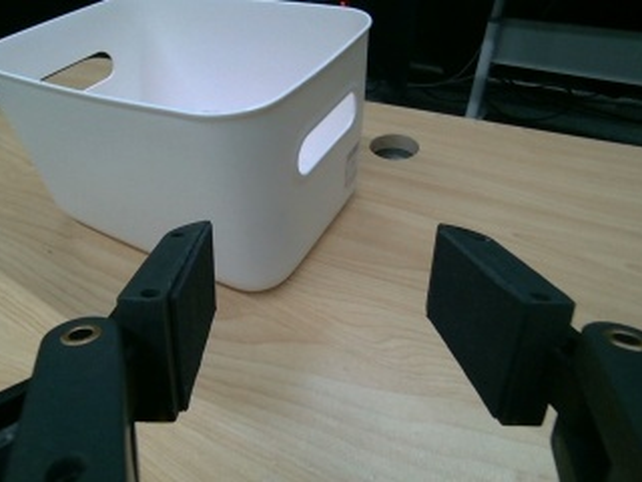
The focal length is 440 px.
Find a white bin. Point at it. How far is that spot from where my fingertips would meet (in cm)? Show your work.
Where the fingertips would meet: at (320, 266), depth ≈ 11.2 cm
White bin: at (211, 135), depth ≈ 22.0 cm
Forward = object depth − fingertip depth = 22.0 − 11.2 = 10.8 cm
Right of the fingertips ≈ -4.6 cm
Down from the fingertips ≈ -5.9 cm
Distance = √(forward² + right² + down²) = √(10.8² + (-4.6)² + (-5.9)²) = 13.1 cm
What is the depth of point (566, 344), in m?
0.070
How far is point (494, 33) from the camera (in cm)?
142.9
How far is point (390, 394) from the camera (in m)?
0.253
